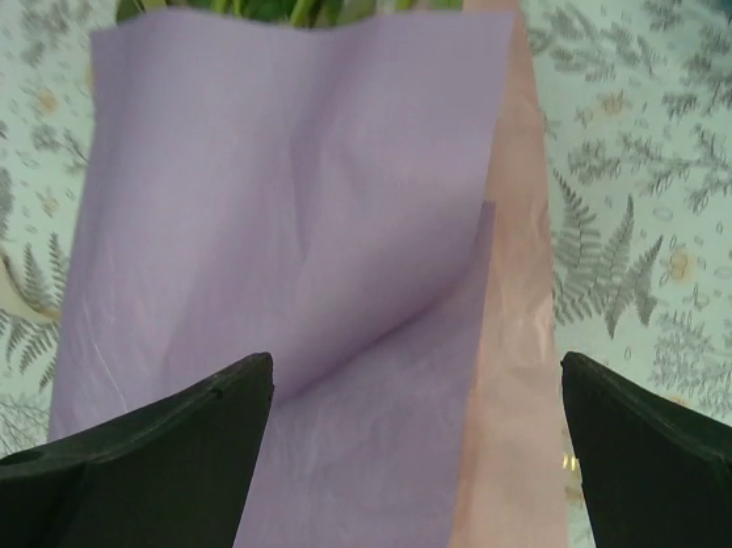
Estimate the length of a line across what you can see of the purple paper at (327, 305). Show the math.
Physical span ≈ 22.1 cm
Opposite edges: (70, 277), (479, 322)
Span in pixels = √((479 − 70)² + (322 − 277)²) = 411 px
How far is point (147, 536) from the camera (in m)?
0.083
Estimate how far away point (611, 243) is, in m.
0.283
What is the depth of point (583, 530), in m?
0.282
